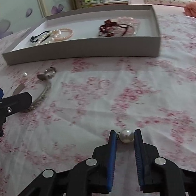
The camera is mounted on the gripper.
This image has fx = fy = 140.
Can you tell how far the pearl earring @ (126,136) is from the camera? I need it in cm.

~12.0 cm

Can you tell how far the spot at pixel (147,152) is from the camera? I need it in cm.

~7.9 cm

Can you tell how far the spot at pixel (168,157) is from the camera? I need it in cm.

~10.4 cm

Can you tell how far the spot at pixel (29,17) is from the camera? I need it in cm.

~117.3 cm

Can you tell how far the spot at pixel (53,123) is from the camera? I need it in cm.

~15.5 cm

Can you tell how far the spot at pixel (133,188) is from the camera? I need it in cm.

~9.6 cm

